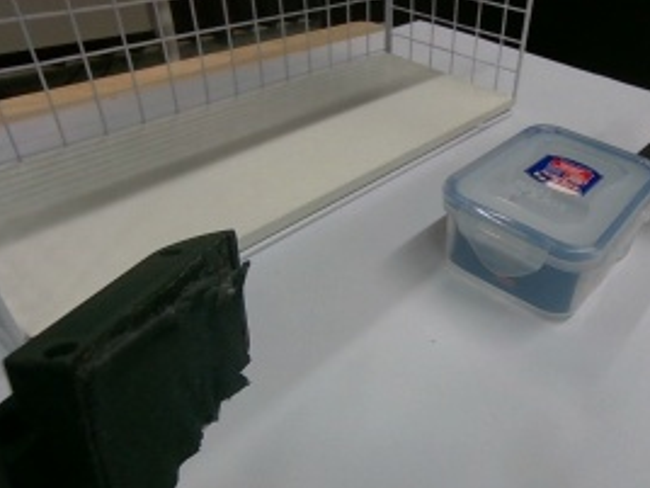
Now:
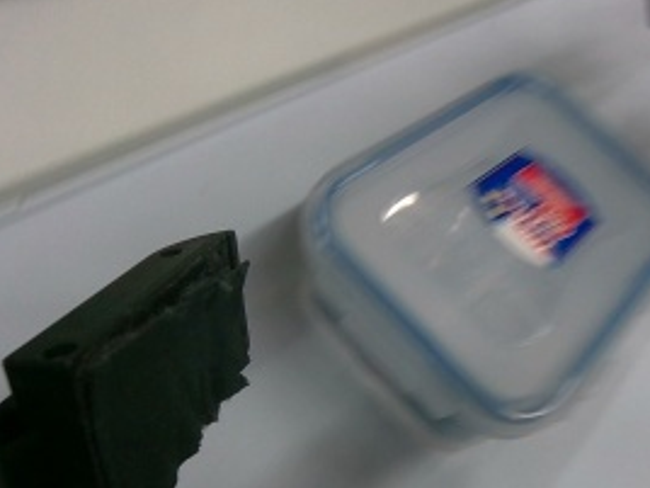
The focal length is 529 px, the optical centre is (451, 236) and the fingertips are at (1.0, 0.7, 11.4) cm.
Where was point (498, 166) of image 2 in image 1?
[538, 161]
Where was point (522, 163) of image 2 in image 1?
[551, 158]
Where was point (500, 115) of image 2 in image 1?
[533, 142]
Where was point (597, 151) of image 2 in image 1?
[591, 149]
